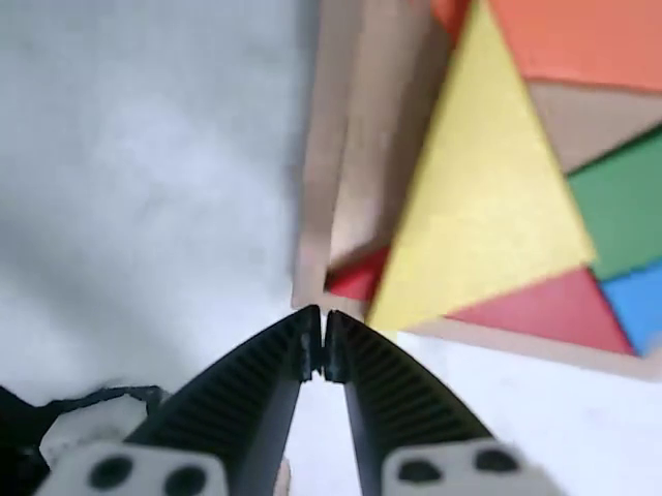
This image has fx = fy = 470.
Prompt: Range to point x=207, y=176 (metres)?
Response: 0.133 m

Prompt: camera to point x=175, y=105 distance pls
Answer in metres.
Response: 0.122 m

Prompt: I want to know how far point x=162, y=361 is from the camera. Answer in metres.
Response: 0.189 m

